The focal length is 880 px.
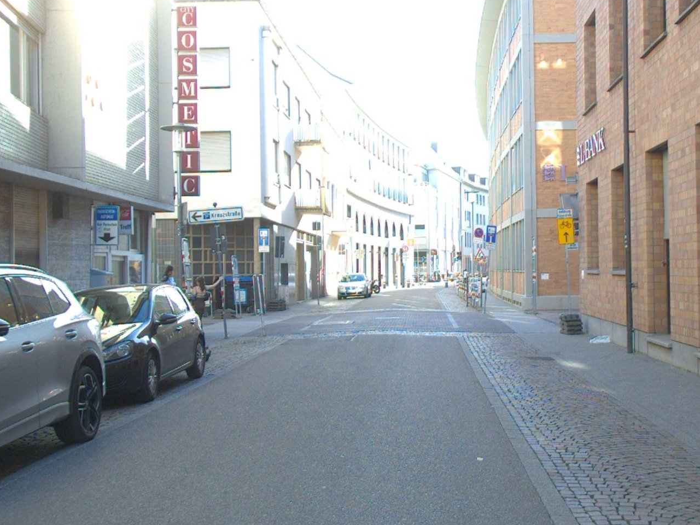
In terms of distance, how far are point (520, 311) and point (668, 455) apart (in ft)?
80.5

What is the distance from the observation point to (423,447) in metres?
7.68

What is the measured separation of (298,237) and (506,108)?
39.6 feet

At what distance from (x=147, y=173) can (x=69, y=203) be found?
5002 millimetres

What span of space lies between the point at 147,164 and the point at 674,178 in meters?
13.1

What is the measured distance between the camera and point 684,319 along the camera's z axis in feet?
44.4

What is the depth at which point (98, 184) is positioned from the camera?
18.2 metres

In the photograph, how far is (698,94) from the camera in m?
12.6

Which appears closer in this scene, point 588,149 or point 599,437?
point 599,437

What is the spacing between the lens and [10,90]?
16.7 metres

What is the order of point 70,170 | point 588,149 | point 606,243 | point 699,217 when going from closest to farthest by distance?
1. point 699,217
2. point 70,170
3. point 606,243
4. point 588,149

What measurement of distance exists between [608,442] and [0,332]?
5.25 metres

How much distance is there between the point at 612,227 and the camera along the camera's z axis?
1886cm

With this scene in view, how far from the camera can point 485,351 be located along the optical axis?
17.3 meters

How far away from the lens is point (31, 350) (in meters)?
7.50

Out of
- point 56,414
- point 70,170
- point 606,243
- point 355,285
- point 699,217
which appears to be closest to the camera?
point 56,414

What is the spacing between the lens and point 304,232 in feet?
154

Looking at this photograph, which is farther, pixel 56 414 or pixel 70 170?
pixel 70 170

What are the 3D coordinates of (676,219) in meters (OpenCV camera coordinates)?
(5.25, -0.66, 13.86)

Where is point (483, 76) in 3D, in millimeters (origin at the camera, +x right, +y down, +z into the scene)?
(8734, -11563, 57178)

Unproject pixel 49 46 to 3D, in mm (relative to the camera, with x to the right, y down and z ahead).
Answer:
(-5557, -3823, 16870)

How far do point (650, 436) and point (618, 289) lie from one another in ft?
34.5

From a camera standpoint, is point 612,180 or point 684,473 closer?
point 684,473
